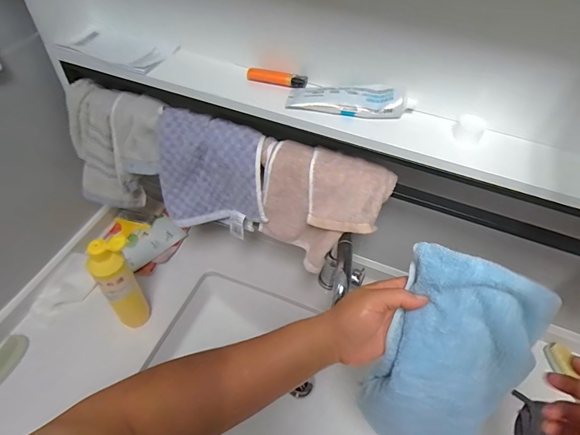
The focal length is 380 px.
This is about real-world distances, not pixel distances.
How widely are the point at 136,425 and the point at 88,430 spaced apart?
0.122 ft

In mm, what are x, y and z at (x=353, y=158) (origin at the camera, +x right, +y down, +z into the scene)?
(86, -82, 519)

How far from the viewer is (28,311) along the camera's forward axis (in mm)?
696

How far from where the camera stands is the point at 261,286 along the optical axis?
2.805ft

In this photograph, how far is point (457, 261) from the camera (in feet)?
1.13

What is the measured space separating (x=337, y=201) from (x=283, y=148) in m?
0.11

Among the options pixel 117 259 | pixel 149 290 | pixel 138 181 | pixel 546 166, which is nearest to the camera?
pixel 546 166

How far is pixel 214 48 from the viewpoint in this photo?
60.3 cm

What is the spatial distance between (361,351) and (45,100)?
651 millimetres

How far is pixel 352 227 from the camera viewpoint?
1.662ft

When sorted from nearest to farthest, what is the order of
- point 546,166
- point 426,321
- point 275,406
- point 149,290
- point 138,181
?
point 426,321 < point 546,166 < point 138,181 < point 149,290 < point 275,406

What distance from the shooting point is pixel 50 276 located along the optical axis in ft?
2.41

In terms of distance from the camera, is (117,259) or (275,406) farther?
(275,406)

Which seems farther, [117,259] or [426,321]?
[117,259]

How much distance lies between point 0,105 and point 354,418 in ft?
2.96

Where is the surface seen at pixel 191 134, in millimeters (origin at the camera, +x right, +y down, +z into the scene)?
(-150, -125, 566)

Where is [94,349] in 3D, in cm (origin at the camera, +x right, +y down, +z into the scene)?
(-36.1, 24.4, 68.7)

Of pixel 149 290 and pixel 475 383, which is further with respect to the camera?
pixel 149 290

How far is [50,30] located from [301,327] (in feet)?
1.78

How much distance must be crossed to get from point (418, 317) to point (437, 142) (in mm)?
222

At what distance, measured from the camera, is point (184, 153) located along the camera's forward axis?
57.2cm

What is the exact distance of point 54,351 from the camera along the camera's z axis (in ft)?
2.19

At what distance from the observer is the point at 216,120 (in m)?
0.56
